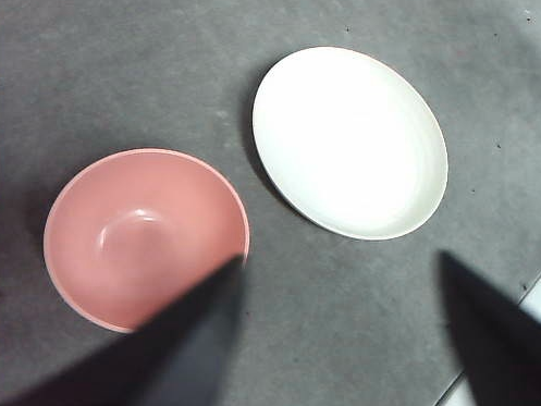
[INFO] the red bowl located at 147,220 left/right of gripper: Left.
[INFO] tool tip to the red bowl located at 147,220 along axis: 21.7 centimeters.
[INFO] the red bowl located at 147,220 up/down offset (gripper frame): Down: 10.6 centimeters.
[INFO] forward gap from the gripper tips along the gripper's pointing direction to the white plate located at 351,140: 34.5 centimeters.
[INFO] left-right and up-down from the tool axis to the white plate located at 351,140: Right: 0.6 centimeters, then down: 9.0 centimeters.
